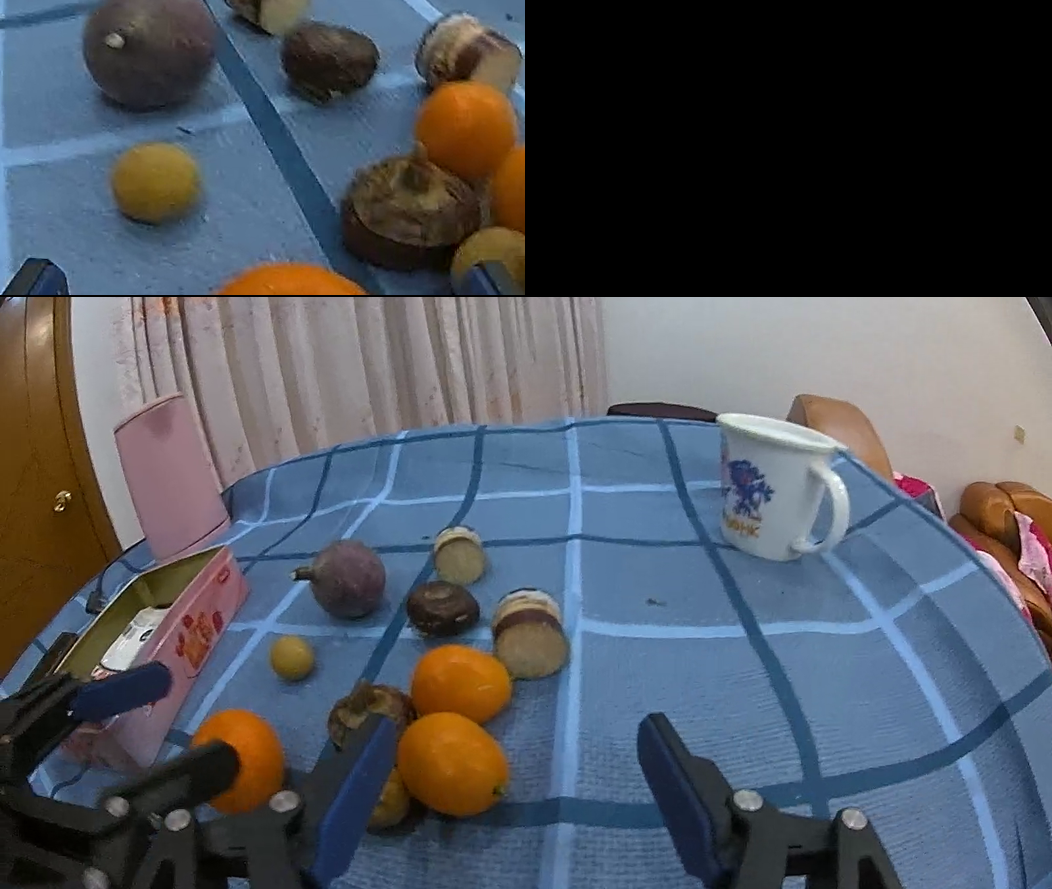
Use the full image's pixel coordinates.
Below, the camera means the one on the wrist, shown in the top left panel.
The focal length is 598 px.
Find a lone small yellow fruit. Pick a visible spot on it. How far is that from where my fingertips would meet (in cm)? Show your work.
Where the fingertips would meet: pixel (258, 263), depth ≈ 13.1 cm
Lone small yellow fruit: pixel (154, 183), depth ≈ 17.6 cm
Forward = object depth − fingertip depth = 17.6 − 13.1 = 4.5 cm
Right of the fingertips ≈ -3.1 cm
Down from the fingertips ≈ -1.2 cm
Total distance = √(forward² + right² + down²) = √(4.5² + (-3.1)² + (-1.2)²) = 5.6 cm
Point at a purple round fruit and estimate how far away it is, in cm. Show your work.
Position in the image: (149, 44)
Edges: (81, 44), (216, 44)
Size in pixels = 216 − 81 = 135 px
True size ≈ 4.9 cm
Depth = focal length × true size / size in pixels = 598 × 4.9 / 135 = 21.7 cm
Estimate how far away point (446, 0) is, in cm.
30.2
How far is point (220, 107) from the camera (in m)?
0.232
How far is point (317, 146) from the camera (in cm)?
21.5
